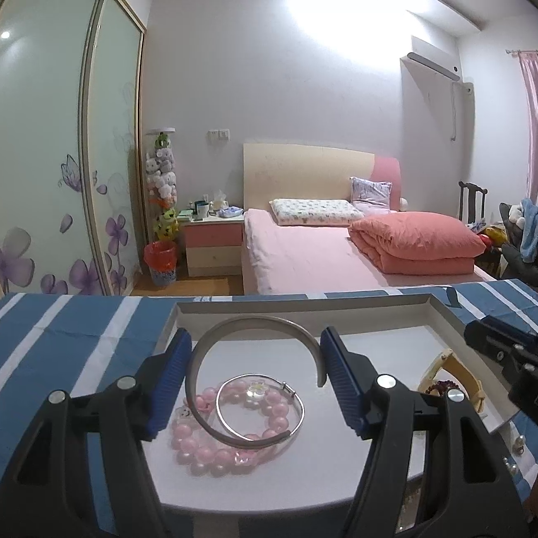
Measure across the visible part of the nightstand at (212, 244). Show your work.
True size ≈ 45.9 cm
Opposite edges: (212, 216), (214, 275)
Size in pixels = √((214 - 212)² + (275 - 216)²) = 59 px
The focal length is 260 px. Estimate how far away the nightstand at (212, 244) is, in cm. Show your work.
Distance = focal length × true size / size in pixels = 260 × 45.9 / 59 = 202.3 cm
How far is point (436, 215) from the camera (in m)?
1.19
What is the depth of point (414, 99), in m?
1.77
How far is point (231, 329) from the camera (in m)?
0.13
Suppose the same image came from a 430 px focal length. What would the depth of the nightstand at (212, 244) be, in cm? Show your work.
Distance = focal length × true size / size in pixels = 430 × 45.9 / 59 = 334.5 cm
